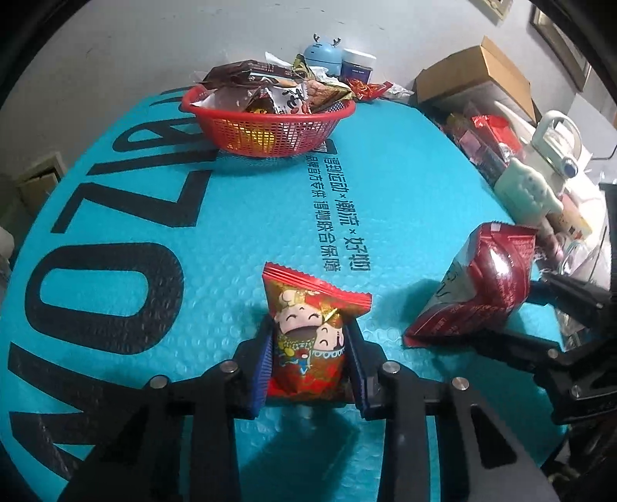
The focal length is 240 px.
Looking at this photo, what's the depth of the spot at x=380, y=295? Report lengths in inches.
5.9 in

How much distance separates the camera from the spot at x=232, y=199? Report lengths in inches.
7.0 in

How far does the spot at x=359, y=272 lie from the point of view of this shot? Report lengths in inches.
6.2 in

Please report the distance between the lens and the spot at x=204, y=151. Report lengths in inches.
8.4 in

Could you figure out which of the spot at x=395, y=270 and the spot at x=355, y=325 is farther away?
the spot at x=395, y=270

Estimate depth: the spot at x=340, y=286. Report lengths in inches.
5.9 in

